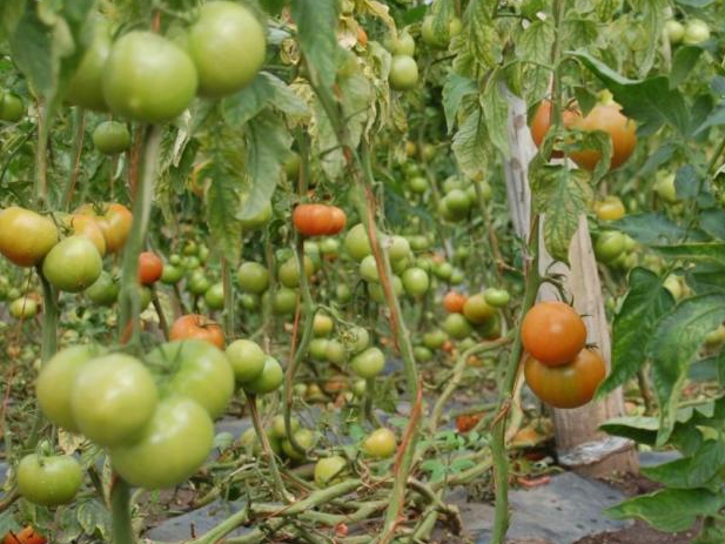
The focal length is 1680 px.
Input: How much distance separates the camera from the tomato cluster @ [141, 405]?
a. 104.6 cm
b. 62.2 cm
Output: a
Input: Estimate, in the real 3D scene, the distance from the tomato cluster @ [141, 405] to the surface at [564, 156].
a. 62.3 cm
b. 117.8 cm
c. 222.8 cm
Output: a
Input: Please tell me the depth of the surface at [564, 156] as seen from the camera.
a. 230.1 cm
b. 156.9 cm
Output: b
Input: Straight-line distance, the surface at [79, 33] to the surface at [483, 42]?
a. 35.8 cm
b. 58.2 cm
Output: b
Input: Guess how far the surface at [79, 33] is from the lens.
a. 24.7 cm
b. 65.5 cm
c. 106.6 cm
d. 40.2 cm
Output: c
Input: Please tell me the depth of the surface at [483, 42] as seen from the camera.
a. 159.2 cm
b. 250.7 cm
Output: a
